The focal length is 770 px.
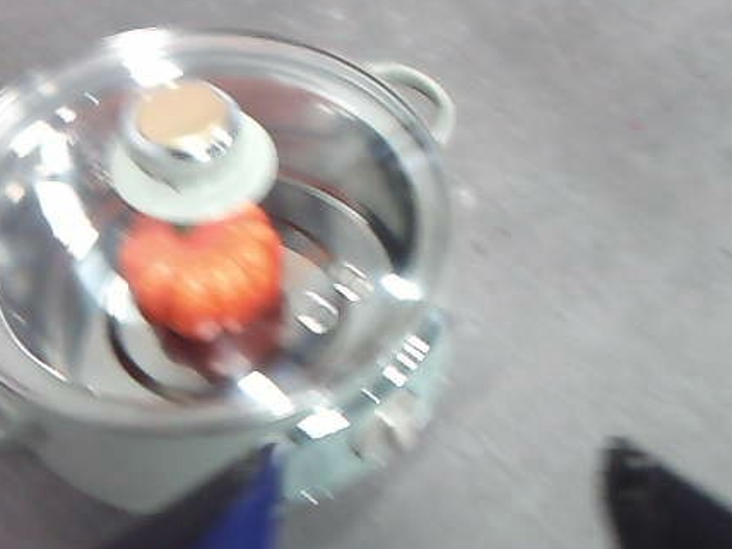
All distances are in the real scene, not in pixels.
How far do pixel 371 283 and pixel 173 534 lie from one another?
1.243ft

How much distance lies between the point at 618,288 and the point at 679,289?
0.142ft

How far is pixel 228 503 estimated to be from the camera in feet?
0.35

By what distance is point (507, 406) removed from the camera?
474mm

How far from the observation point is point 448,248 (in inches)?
14.96

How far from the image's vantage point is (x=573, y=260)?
53.6 centimetres

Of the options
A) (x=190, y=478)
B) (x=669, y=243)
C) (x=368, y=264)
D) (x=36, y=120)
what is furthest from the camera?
(x=669, y=243)

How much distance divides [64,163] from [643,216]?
38.3 centimetres

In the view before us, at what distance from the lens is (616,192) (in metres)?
0.57

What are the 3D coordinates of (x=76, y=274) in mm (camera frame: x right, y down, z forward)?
(-157, 1, 444)

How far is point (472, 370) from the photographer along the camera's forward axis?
488mm

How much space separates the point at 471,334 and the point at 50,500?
264mm

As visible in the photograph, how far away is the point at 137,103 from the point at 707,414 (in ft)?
1.22

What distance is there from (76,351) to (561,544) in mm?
280

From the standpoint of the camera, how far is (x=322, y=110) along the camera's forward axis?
1.465 feet

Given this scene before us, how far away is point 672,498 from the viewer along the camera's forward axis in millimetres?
101

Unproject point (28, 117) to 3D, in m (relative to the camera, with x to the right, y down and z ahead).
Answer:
(-0.169, -0.079, 0.417)

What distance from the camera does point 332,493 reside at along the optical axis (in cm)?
44.7

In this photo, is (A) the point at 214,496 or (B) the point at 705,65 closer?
(A) the point at 214,496

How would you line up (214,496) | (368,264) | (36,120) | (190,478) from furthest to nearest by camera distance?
(368,264) > (36,120) > (190,478) > (214,496)

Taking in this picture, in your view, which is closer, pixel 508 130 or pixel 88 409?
pixel 88 409

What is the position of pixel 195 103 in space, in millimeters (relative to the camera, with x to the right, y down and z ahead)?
(-72, -73, 347)
